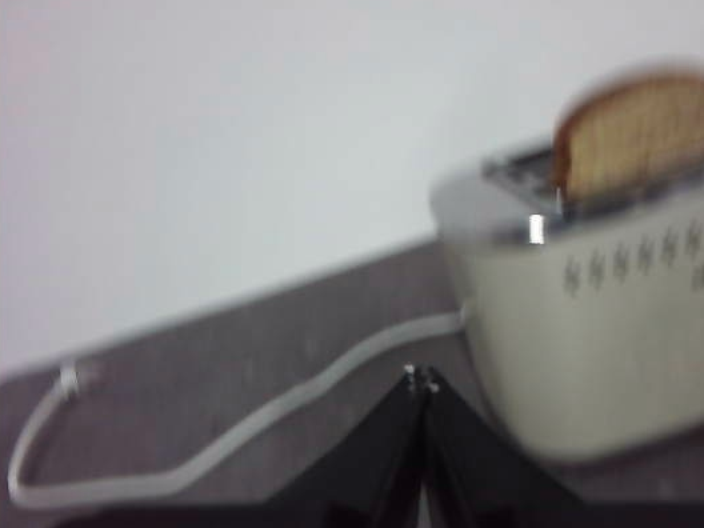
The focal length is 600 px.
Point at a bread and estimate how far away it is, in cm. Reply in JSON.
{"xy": [656, 124], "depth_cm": 31.7}
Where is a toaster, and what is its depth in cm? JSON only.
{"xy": [635, 315], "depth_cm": 32.0}
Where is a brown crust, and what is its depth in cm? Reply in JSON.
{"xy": [562, 162], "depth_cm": 32.8}
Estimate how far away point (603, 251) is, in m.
0.304
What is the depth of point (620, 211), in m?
0.311
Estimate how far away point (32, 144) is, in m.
0.666
